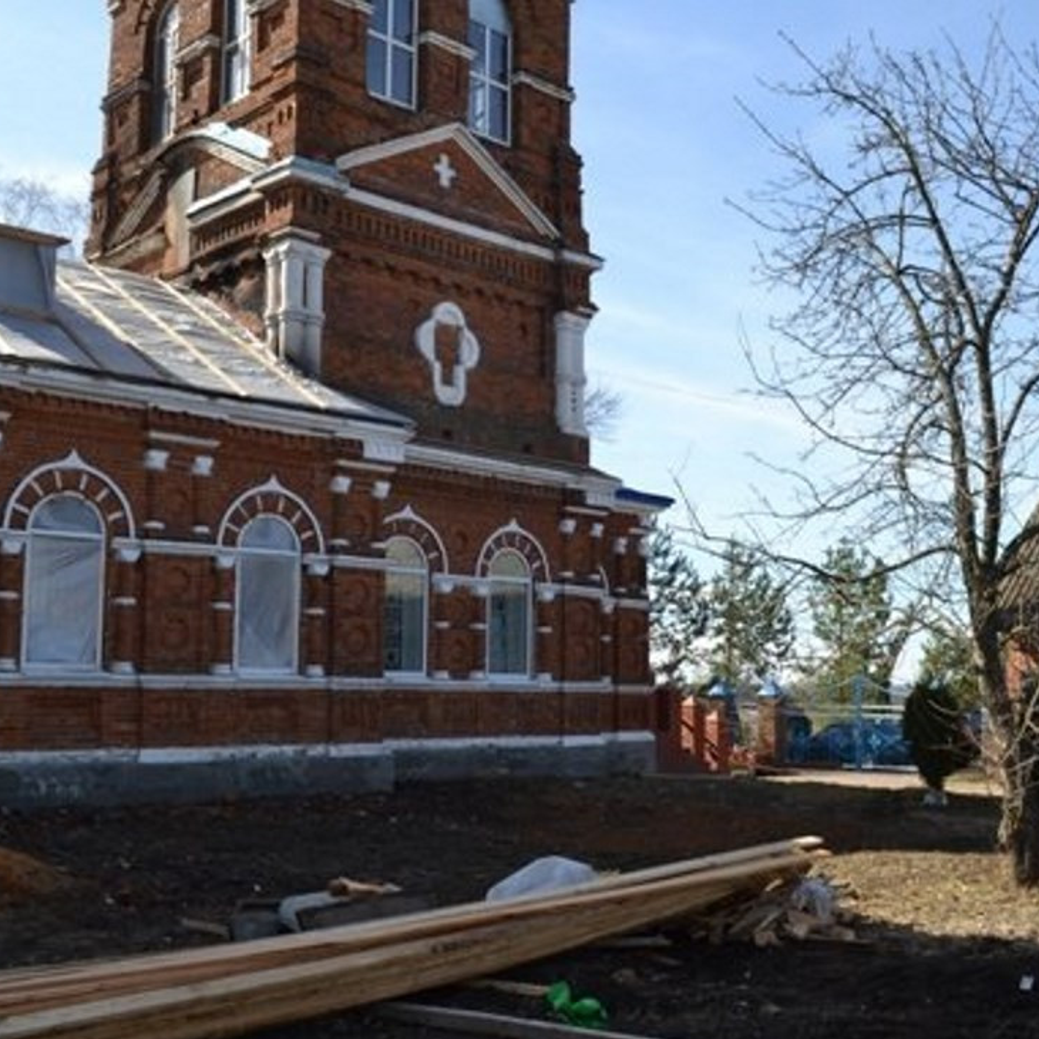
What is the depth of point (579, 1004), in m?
7.926
